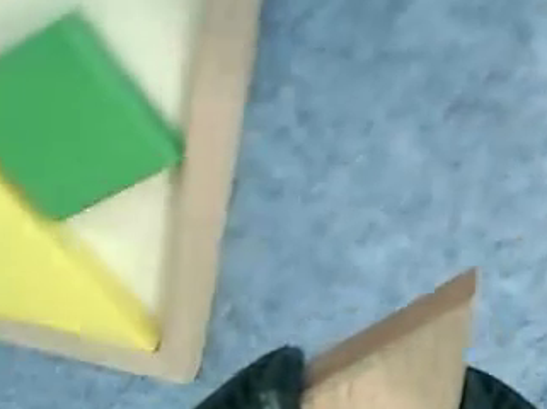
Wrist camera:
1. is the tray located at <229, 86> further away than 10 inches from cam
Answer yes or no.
No.
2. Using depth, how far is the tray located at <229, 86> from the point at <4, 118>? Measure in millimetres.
48 millimetres.
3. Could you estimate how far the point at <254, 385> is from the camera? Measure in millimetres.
114 millimetres.
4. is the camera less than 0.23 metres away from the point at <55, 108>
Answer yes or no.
Yes.
